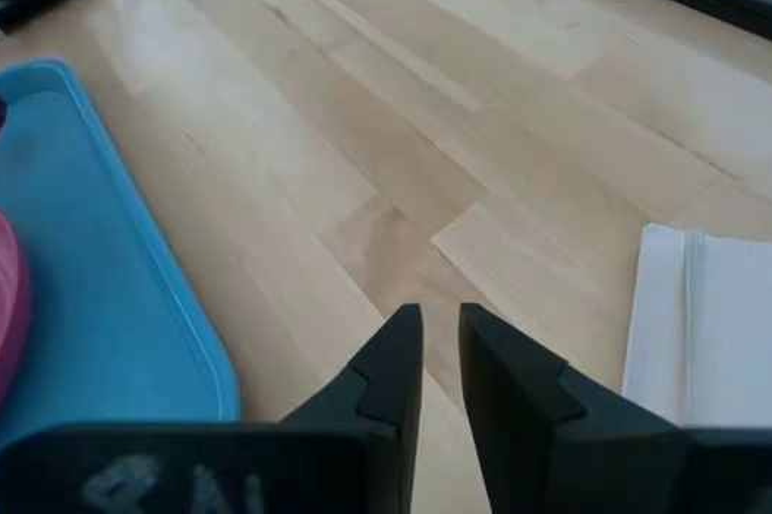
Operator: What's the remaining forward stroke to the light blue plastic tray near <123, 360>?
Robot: 12.1 centimeters.
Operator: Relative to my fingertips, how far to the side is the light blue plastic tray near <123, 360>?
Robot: Left by 15.6 centimeters.
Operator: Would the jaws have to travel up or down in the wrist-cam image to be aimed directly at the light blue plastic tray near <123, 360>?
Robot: Down.
